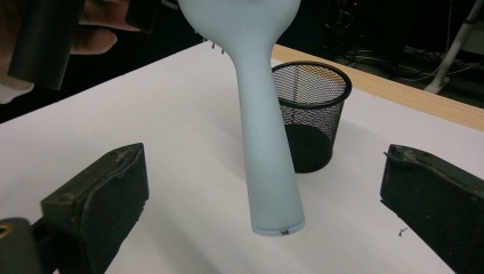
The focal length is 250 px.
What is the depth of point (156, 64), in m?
0.53
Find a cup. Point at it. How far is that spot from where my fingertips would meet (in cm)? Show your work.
Where the fingertips would meet: at (261, 151), depth ≈ 11.2 cm
Cup: at (313, 86), depth ≈ 29.4 cm
Forward = object depth - fingertip depth = 29.4 - 11.2 = 18.2 cm
Right of the fingertips ≈ 7.6 cm
Down from the fingertips ≈ -6.6 cm
Distance = √(forward² + right² + down²) = √(18.2² + 7.6² + (-6.6)²) = 20.8 cm
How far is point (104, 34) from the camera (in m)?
0.19
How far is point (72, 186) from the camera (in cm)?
5.8
